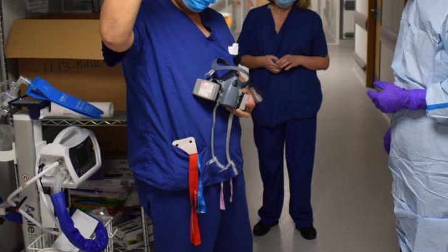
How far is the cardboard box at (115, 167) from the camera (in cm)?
244.3
